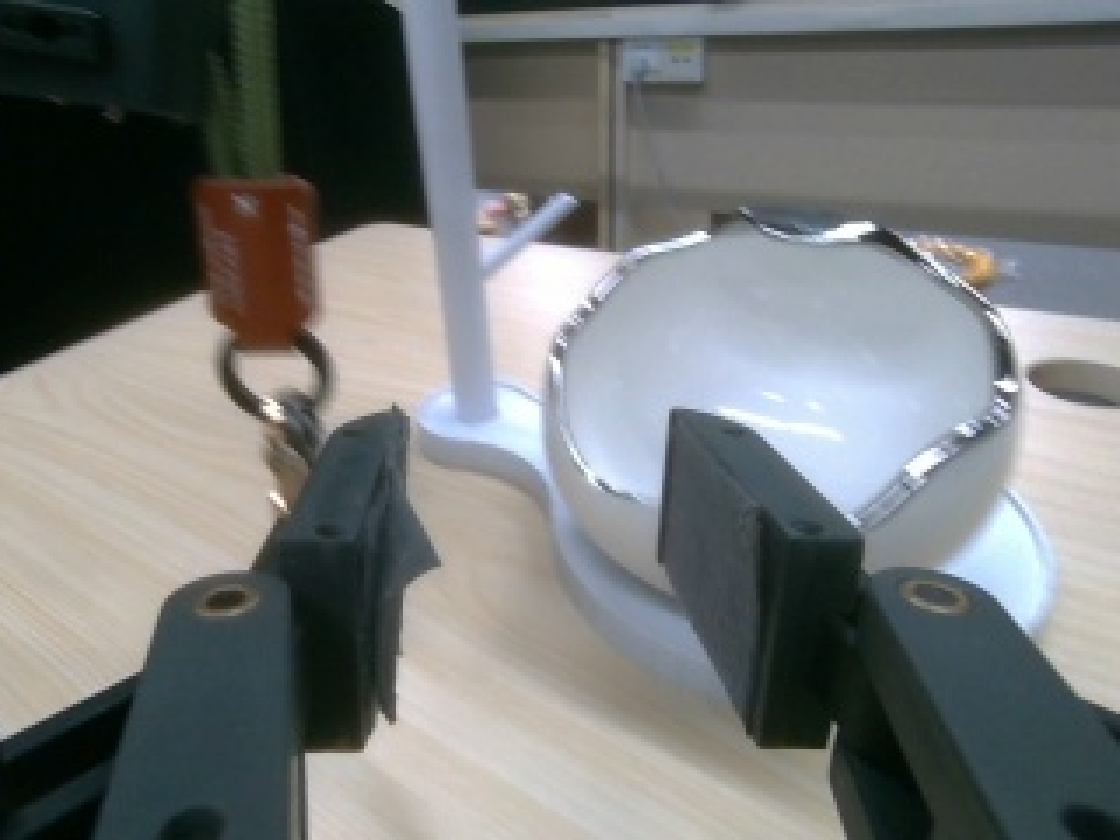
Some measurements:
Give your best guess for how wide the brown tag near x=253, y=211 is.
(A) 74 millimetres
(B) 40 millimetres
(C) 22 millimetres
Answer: (C)
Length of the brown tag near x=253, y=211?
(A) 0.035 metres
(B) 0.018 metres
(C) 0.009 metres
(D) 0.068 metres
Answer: (A)
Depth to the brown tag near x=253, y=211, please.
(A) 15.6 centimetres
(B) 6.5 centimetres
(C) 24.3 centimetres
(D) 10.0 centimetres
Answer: (A)
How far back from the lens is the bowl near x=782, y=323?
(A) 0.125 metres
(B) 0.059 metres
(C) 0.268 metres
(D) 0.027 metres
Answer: (C)
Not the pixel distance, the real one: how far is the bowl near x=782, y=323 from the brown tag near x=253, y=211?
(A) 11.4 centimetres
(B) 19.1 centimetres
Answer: (B)
